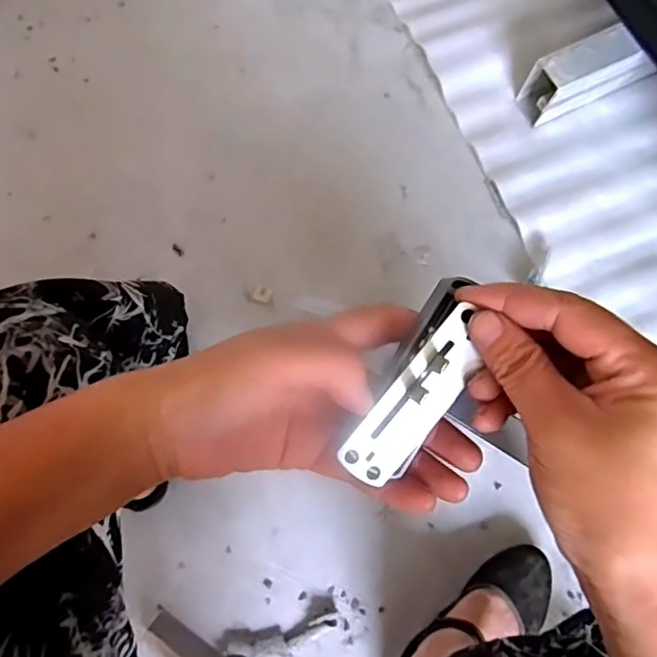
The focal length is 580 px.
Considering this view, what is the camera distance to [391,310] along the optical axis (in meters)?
0.287

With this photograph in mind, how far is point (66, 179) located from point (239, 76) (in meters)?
0.315

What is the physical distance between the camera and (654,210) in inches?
34.67

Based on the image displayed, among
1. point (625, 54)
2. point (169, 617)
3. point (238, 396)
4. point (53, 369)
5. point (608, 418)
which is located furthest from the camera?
point (625, 54)

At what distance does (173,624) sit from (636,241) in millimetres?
821

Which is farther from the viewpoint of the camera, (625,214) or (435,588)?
(625,214)

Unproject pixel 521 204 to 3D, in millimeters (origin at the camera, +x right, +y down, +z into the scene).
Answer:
(285, -184, 866)

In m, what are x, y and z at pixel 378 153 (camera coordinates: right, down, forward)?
(0.078, -0.275, 0.899)

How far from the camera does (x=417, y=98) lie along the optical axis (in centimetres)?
91.4

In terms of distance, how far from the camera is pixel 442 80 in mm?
910

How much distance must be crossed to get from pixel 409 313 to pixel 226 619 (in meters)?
0.607

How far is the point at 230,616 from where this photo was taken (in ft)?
2.443

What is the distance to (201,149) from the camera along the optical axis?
2.867 ft

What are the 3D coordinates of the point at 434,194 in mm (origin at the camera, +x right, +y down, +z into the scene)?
(160, -205, 879)

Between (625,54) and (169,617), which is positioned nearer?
(169,617)

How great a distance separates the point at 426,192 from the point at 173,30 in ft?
1.621

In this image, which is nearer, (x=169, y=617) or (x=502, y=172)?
(x=169, y=617)

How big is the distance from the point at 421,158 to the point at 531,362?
709 mm

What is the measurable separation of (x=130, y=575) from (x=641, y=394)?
2.266 feet

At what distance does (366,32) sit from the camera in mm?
937

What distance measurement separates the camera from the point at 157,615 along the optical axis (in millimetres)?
737

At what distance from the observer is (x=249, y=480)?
77.8 cm

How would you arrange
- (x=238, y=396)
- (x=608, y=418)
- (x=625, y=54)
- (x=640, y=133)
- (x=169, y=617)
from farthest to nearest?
(x=640, y=133)
(x=625, y=54)
(x=169, y=617)
(x=238, y=396)
(x=608, y=418)
